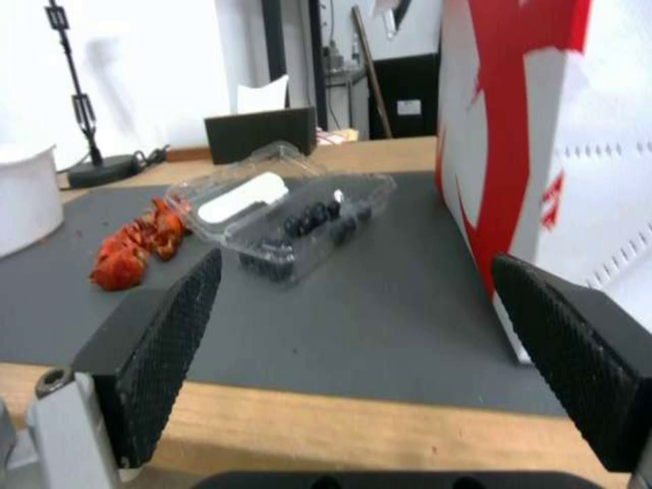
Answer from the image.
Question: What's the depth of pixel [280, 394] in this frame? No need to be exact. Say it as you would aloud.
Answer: twenty-one centimetres

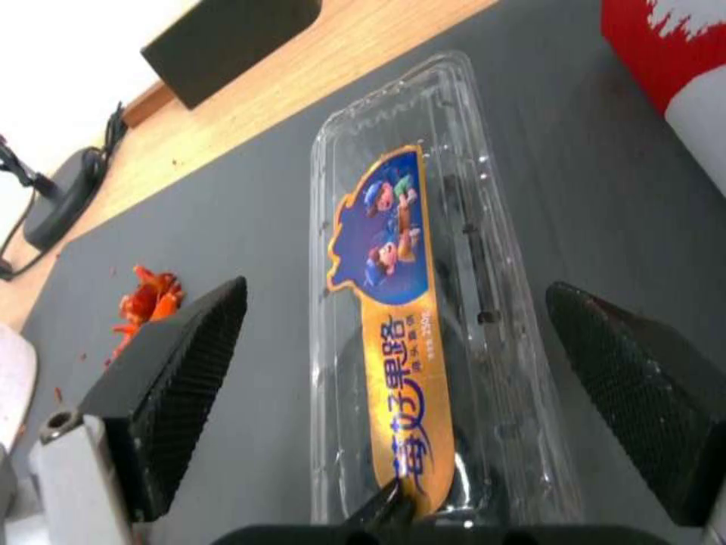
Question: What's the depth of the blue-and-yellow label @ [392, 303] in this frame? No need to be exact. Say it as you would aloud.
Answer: seventeen centimetres

